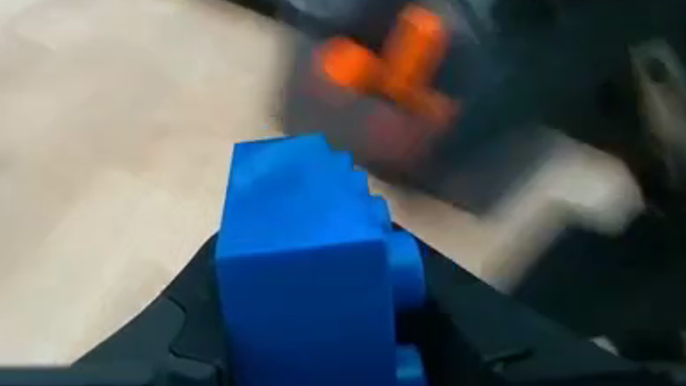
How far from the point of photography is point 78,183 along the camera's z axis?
1.040 ft

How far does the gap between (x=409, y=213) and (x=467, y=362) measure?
325 mm

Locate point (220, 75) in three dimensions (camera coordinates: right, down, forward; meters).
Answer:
(-0.095, -0.090, 0.428)

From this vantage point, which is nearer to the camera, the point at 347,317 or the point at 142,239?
the point at 347,317

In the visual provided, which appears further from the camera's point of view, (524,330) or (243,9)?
(243,9)

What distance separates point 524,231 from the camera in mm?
416

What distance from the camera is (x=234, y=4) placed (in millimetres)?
504

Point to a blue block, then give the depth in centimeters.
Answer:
[306, 296], 6.9 centimeters

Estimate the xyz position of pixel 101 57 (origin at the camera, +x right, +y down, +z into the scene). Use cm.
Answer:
(-17.9, -10.0, 39.9)

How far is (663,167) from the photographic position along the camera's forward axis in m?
0.160

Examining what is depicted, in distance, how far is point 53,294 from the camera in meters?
0.267

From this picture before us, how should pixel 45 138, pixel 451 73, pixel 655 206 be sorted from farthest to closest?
1. pixel 451 73
2. pixel 45 138
3. pixel 655 206

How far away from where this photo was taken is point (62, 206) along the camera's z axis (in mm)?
302

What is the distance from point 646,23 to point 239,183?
110 millimetres

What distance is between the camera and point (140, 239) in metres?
0.306

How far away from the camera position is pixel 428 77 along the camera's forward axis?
1.456 feet

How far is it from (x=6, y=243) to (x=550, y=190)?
0.377 meters

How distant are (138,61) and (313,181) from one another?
1.199ft
